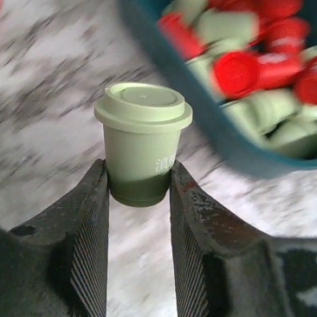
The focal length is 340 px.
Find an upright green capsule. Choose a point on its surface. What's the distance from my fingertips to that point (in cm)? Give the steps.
Where the fingertips would meet: at (131, 168), depth ≈ 15.0 cm
Upright green capsule: at (142, 145), depth ≈ 11.7 cm
Forward = object depth - fingertip depth = 11.7 - 15.0 = -3.3 cm
Right of the fingertips ≈ 0.5 cm
Down from the fingertips ≈ -1.2 cm
Distance = √(forward² + right² + down²) = √((-3.3)² + 0.5² + (-1.2)²) = 3.5 cm
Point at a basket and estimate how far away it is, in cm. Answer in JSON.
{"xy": [276, 166], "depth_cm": 21.5}
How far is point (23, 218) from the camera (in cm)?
23.4
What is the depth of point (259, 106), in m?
0.256
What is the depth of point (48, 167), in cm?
25.2
